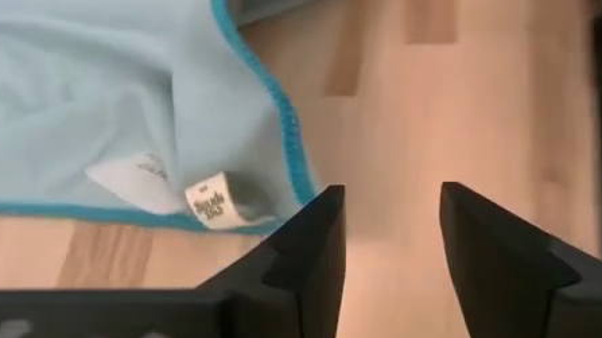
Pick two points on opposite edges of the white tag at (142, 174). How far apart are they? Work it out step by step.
Physical span ≈ 2.4 cm
Opposite edges: (129, 202), (152, 155)
Span in pixels = √((152 − 129)² + (202 − 155)²) = 52 px
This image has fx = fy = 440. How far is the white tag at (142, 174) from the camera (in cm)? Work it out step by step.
Depth = focal length × physical span / span in pixels = 440 × 2.4 / 52 = 20.3 cm
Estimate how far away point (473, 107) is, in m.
0.183
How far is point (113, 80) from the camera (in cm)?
23.5
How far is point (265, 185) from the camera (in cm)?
16.0
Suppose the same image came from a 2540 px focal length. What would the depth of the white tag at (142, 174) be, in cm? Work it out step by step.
Depth = focal length × physical span / span in pixels = 2540 × 2.4 / 52 = 117.2 cm
